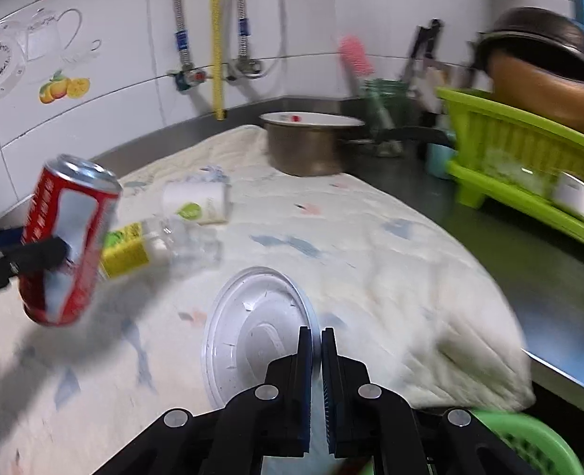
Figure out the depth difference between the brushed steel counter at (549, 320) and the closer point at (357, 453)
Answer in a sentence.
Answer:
I'd say 14.8 centimeters.
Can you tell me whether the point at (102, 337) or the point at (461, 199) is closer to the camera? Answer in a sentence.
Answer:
Pretty sure it's the point at (102, 337).
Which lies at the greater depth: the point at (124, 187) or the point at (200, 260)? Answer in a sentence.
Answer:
The more distant is the point at (124, 187).
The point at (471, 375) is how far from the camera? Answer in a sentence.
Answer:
The point at (471, 375) sits about 25.2 centimeters away.
